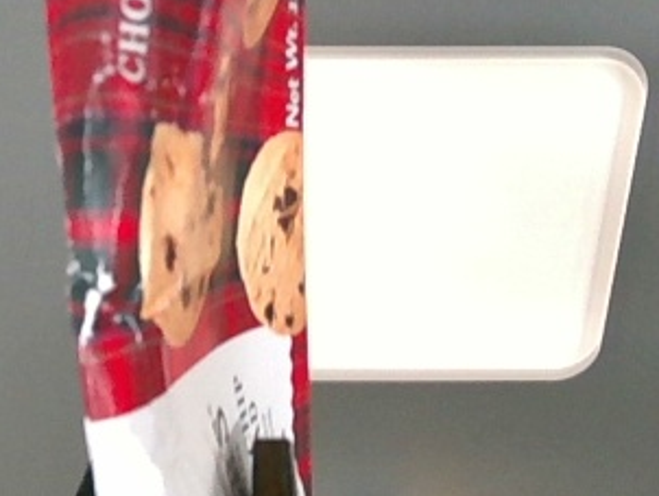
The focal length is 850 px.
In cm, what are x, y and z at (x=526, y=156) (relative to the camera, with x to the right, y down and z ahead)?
(12.4, -5.9, 55.1)

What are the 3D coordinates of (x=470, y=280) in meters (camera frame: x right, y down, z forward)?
(0.094, 0.021, 0.591)

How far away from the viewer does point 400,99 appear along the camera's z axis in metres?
0.53

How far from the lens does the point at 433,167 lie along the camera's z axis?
1.807 feet

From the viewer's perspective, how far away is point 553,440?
2.161 ft

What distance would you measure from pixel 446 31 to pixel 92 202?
1.467 ft

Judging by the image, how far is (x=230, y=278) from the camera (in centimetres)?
13.6

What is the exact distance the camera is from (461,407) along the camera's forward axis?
2.111 ft

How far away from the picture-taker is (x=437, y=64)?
0.52 metres

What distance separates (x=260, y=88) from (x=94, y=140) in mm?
46

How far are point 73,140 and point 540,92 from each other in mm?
472

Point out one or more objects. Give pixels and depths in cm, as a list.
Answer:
- red cookie box [177, 101]: 10.1 cm

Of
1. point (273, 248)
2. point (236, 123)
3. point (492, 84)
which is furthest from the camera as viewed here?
point (492, 84)

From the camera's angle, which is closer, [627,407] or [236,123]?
[236,123]

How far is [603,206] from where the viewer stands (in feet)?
1.88

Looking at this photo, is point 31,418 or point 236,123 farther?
point 31,418

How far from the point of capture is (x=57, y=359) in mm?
604
